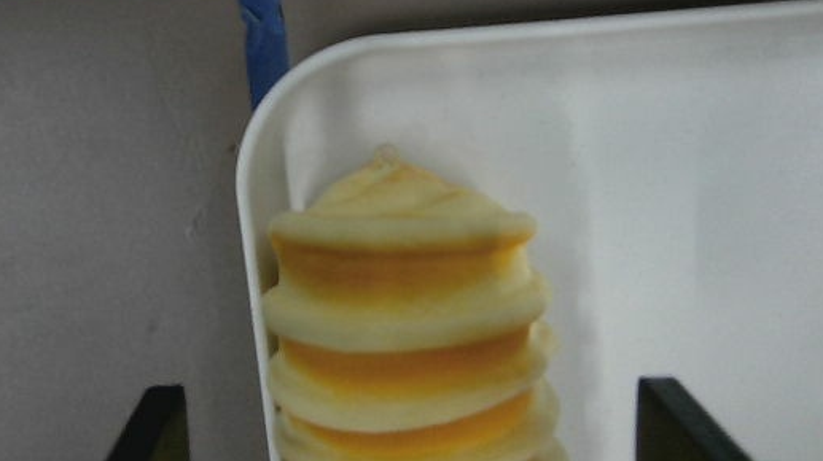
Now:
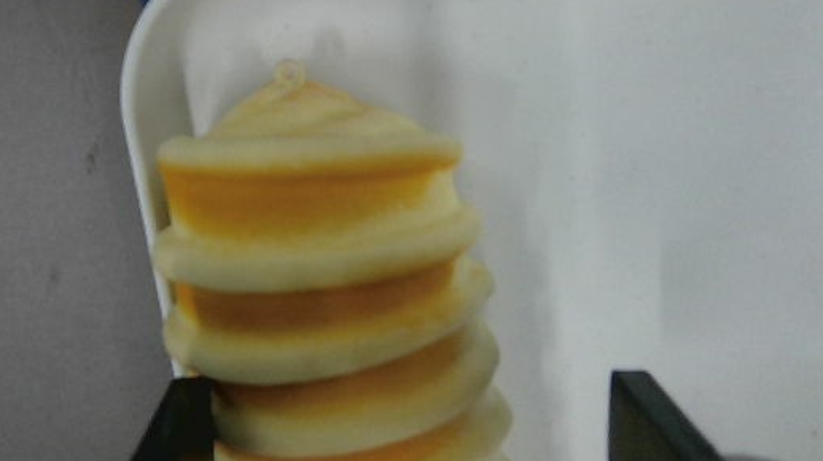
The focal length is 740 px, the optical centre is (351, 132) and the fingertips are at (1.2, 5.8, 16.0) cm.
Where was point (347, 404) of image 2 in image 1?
[439, 449]
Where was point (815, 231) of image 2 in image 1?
out of view
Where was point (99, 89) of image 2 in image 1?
[207, 163]
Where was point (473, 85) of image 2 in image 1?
[535, 164]
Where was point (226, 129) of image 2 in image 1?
[336, 207]
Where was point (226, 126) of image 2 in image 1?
[334, 203]
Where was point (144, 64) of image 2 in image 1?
[258, 147]
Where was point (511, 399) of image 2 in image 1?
[567, 444]
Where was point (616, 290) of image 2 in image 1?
[654, 344]
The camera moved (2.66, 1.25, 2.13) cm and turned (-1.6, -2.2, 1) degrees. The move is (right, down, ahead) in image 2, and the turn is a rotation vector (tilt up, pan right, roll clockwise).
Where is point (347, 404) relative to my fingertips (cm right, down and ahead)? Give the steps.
Match in image 1: (439, 449)
Lens distortion: small
Corrected for the turn = (439, 449) rotated by (1.6, 2.2, -1) degrees = (472, 425)
Disparity in x = 472 − 347 = 125 px
Pixels from centre = 472 − 351 = 121 px
Depth = (focal length × move right − pixels from centre × move ahead) ÷ disparity = (740 × 2.66 − 121 × 2.13) ÷ 125 = (1968.4 − 257.73) ÷ 125 = 1710.67 ÷ 125 = 13.7 cm
Right of the camera = (x − centre x) × depth ÷ focal length = (347 − 351) × 13.7 ÷ 740 = -0.1 cm
Down from the camera = (y − centre y) × depth ÷ focal length = (404 − 132) × 13.7 ÷ 740 = 5.0 cm
From the fingertips = (right, down, depth) − fingertips = (-0.1, 5.0, 13.7) − (1.2, 5.8, 16.0) = (-1.3, -0.8, -2.3) cm
Between the fingers? yes
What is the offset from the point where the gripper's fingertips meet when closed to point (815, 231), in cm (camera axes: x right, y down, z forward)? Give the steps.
Match in image 1: out of view, so can't triangulate
Estimated depth ≈ 16.9 cm
Right of the camera = (x − centre x) × depth ÷ focal length = (815 − 351) × 16.9 ÷ 740 = 10.6 cm
Down from the camera = (y − centre y) × depth ÷ focal length = (231 − 132) × 16.9 ÷ 740 = 2.3 cm
From the fingertips = (right, down, depth) − fingertips = (10.6, 2.3, 16.9) − (1.2, 5.8, 16.0) = (9.4, -3.5, 0.9) cm
Between the fingers? no
